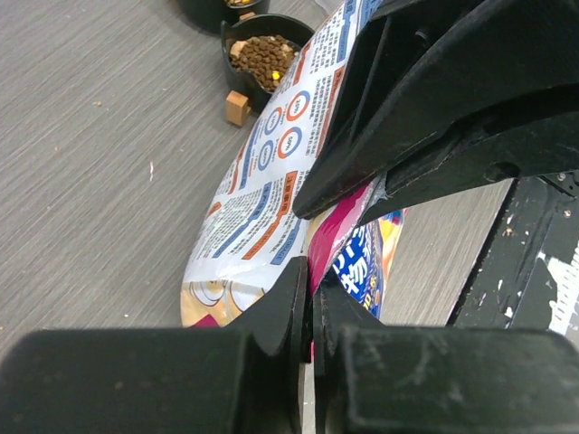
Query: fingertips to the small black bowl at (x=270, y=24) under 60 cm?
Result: Yes
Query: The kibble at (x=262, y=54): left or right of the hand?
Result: Left
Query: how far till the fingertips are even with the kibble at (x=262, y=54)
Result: 38.1 cm
